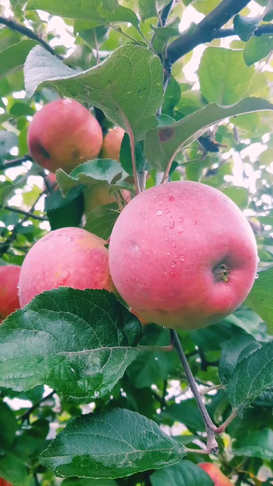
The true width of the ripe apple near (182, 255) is 7.5 cm.
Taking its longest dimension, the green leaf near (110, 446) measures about 7.5 cm.
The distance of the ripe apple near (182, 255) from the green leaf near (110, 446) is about 10.9 cm.
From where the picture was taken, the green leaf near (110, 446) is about 26.5 cm away.
